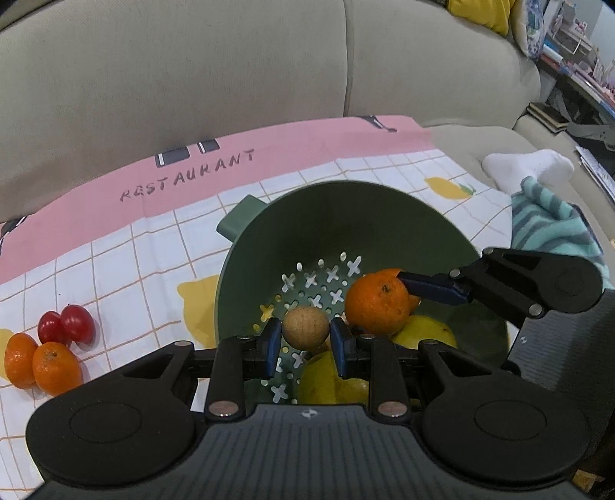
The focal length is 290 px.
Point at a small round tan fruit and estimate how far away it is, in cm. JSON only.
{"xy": [306, 328], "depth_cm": 14.6}
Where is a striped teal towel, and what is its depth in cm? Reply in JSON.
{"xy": [554, 223], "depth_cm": 24.9}
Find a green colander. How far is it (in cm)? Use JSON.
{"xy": [384, 215], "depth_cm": 22.5}
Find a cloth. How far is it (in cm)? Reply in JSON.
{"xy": [135, 246], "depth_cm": 23.7}
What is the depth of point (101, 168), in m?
0.293
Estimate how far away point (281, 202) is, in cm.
18.0
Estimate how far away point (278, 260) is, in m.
0.218
